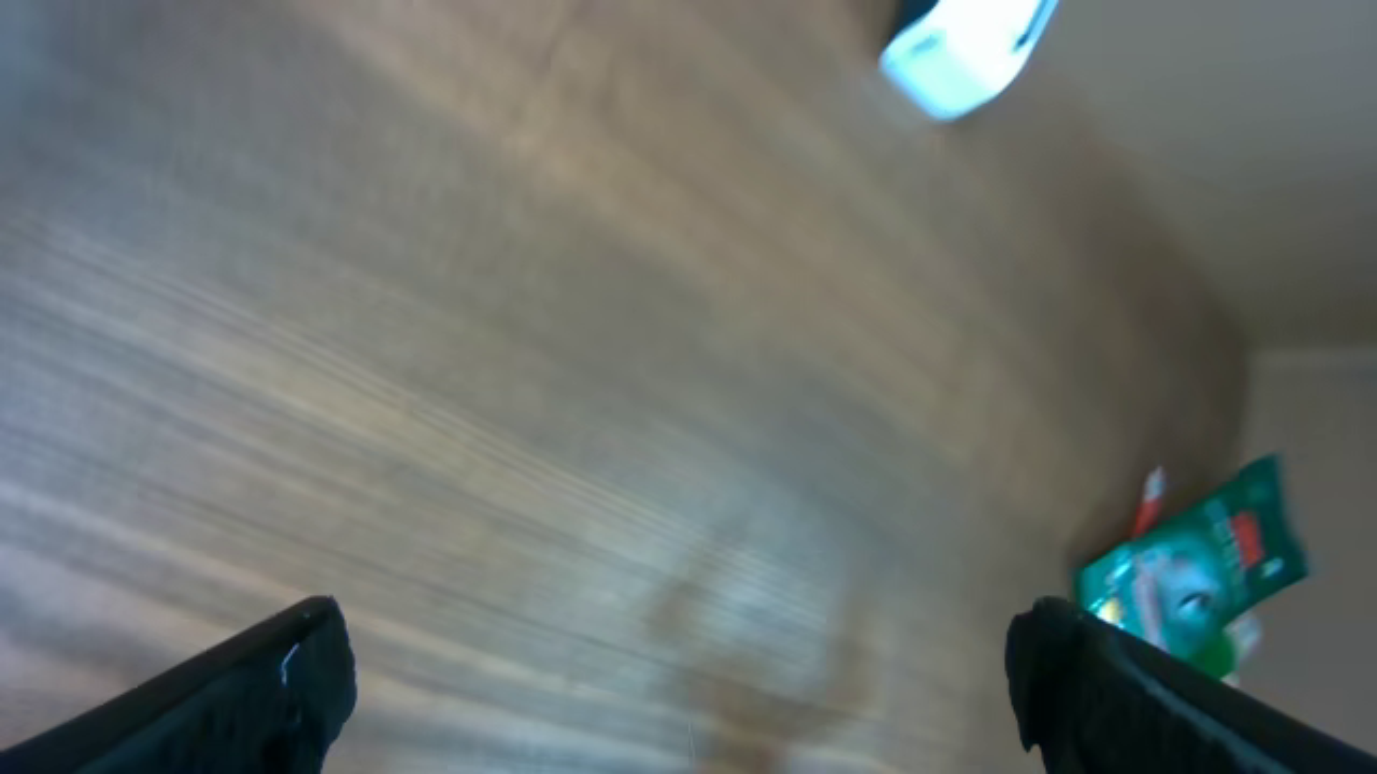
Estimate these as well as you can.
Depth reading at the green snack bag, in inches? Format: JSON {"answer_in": 24.8}
